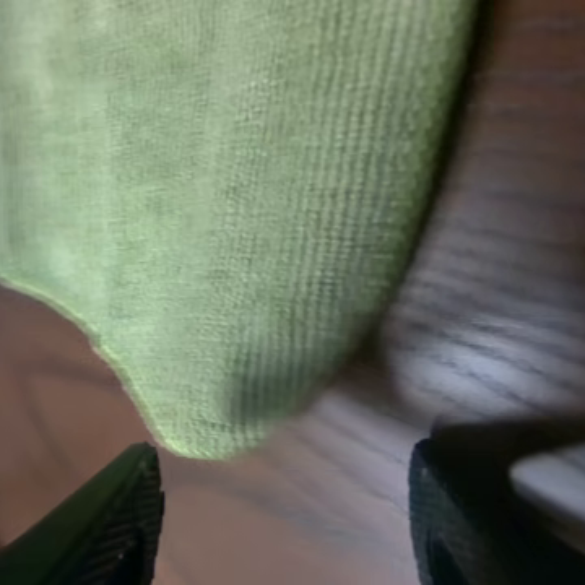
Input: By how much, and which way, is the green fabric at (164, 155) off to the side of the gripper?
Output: My estimate is 0.028 meters left.
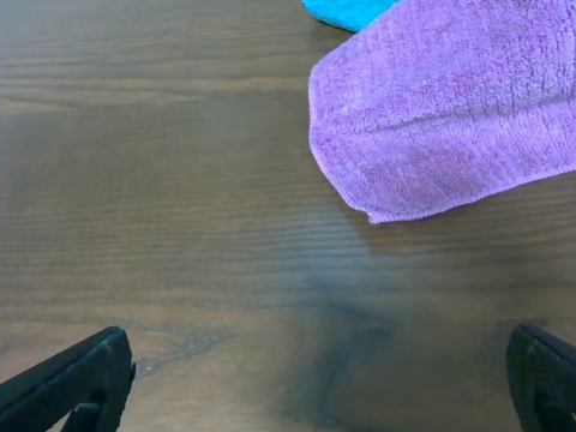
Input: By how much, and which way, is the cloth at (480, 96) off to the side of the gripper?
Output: My estimate is 0.091 meters right.
